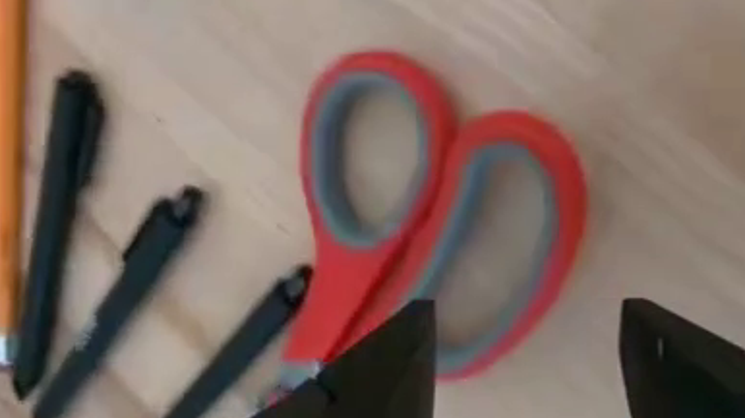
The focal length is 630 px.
**Question:** To centre the black pen located at [167, 223] by trimming the frame, which side should I trim, left or right?
**Answer:** right

**Question:** Reading the image from left to right, which do you come to first, the orange pencil located at [8, 31] or the scissors located at [382, 262]?
**Answer:** the orange pencil

**Question:** Moving from the orange pencil located at [8, 31] to the scissors located at [382, 262], does the horizontal pixel coordinate increase?
**Answer:** yes

